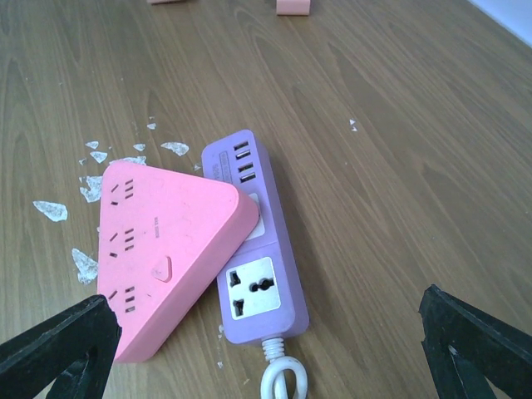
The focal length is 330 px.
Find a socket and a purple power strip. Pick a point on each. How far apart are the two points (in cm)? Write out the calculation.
Socket: at (172, 226), depth ≈ 21.3 cm
Purple power strip: at (263, 305), depth ≈ 20.2 cm
Offset across the image ≈ 7.7 cm
Depth offset = 21.3 - 20.2 = 1.1 cm
Total distance = √(offset across the image² + depth offset²) = √(7.7² + 1.1²) = 7.8 cm
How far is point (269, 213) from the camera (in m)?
0.23
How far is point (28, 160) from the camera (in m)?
0.30
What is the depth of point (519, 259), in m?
0.26
